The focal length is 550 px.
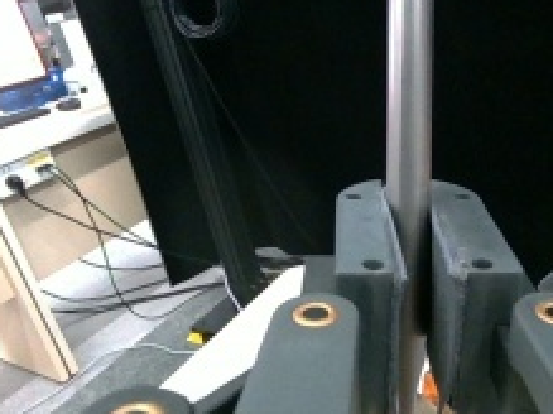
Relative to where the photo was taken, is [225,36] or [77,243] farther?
[77,243]

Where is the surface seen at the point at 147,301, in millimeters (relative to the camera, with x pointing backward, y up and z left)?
(-2113, -347, 461)

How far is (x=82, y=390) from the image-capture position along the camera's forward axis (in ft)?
5.663

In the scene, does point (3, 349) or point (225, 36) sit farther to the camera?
point (3, 349)

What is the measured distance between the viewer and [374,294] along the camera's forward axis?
0.246ft

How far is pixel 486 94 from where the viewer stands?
3.560 ft

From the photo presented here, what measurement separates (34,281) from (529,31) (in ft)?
4.815

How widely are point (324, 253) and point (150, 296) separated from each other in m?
0.813

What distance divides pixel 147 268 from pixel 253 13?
130.5 centimetres

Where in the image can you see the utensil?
(407, 79)

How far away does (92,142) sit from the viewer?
1774 mm

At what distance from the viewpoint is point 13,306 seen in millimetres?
1737

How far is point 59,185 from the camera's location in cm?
170.7

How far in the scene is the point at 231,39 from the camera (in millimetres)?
1458

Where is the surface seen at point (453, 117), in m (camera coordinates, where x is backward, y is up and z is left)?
(-1.153, 0.196, -0.387)

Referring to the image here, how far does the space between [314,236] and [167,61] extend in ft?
2.060

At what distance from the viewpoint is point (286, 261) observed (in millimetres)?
1744

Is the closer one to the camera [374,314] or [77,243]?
[374,314]
